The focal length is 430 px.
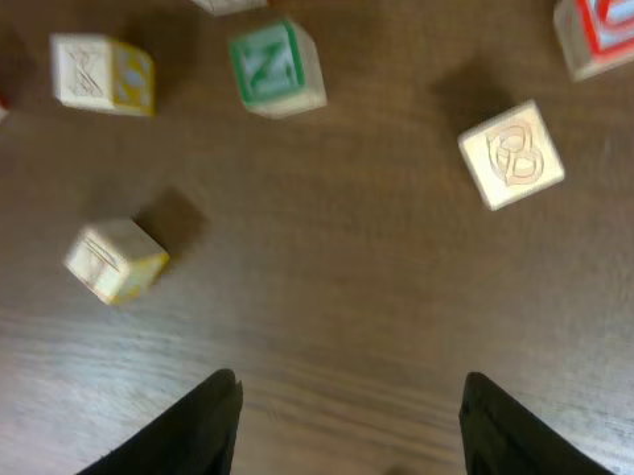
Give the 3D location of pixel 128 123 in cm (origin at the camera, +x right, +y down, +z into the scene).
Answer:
(-10.3, -6.3, 24.2)

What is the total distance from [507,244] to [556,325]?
44 mm

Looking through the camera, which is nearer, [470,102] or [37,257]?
[470,102]

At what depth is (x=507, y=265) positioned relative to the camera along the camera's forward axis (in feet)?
0.641

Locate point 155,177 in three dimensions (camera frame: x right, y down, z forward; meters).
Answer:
(-0.089, -0.033, 0.243)

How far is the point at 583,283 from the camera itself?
18.7cm

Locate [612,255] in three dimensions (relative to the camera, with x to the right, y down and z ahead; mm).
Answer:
(132, 8, 182)

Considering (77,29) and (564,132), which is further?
(77,29)

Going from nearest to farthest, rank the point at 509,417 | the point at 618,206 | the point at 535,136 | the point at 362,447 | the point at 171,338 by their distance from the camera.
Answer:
the point at 509,417 → the point at 535,136 → the point at 618,206 → the point at 362,447 → the point at 171,338

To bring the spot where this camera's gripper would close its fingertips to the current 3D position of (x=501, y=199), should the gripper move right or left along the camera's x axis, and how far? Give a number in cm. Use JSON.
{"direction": "right", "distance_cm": 6.6}

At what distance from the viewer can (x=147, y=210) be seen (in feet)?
0.813

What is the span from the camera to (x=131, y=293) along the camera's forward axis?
0.242 metres

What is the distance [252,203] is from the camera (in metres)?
0.228

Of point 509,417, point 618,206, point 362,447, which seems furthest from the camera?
point 362,447

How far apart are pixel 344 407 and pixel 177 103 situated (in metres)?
0.185

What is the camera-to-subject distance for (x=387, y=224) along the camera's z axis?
209mm

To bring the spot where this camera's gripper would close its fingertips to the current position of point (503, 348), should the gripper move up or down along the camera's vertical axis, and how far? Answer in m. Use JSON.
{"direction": "down", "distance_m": 0.020}

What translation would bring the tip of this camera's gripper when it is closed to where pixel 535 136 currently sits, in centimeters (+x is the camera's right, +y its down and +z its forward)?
(7.6, -7.3, 6.1)

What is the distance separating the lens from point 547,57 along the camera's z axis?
17.8 centimetres

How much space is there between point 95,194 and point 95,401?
131 mm

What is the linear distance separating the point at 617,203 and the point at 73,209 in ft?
0.944

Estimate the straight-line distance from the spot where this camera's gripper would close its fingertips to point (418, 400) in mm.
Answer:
141

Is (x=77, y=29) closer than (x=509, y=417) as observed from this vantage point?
No

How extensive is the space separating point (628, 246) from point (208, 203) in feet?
0.673

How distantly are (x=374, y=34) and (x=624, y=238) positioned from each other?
0.146 m

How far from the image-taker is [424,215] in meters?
0.203

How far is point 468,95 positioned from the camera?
0.622 ft
